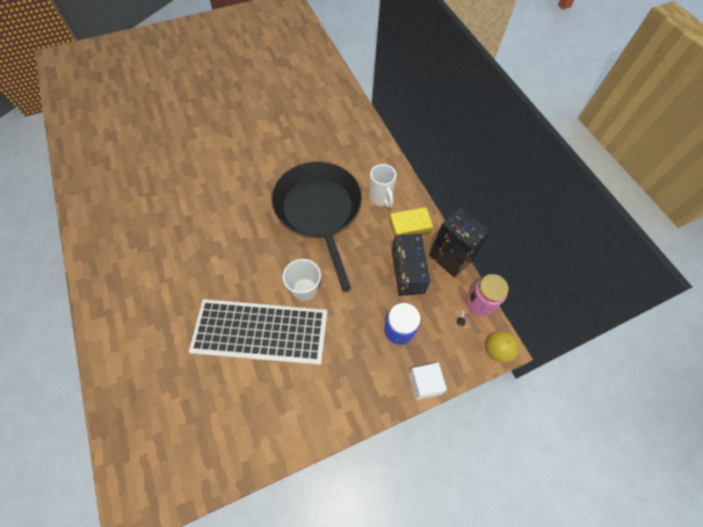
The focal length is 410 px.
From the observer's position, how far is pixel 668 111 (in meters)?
2.041

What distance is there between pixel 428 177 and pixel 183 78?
1106 mm

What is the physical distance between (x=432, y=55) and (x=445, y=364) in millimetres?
1178

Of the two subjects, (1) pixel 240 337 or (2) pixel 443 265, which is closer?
(1) pixel 240 337

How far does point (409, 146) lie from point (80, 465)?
198.1cm

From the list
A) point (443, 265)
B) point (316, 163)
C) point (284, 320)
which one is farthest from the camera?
point (316, 163)

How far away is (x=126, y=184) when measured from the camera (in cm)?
114.9

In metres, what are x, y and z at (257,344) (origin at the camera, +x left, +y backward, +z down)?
(0.213, -0.934, 0.185)

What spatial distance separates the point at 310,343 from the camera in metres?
0.939

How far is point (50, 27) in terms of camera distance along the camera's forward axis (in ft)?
7.038

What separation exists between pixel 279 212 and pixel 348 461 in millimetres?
1122

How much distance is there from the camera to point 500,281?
92.1 centimetres

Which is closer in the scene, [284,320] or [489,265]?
[284,320]

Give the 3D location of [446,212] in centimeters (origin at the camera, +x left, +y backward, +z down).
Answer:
(-43.7, -187.9, -23.6)

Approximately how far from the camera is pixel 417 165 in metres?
1.991

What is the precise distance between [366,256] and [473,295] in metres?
0.281

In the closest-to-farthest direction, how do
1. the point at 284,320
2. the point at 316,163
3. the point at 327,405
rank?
the point at 327,405 → the point at 284,320 → the point at 316,163

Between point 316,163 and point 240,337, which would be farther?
point 316,163

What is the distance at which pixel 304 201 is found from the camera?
3.706 ft

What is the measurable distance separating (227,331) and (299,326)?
16.6cm

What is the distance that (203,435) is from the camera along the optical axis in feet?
2.828

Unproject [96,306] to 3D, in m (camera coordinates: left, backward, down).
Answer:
(0.613, -0.984, 0.105)

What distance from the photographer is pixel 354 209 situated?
3.607ft
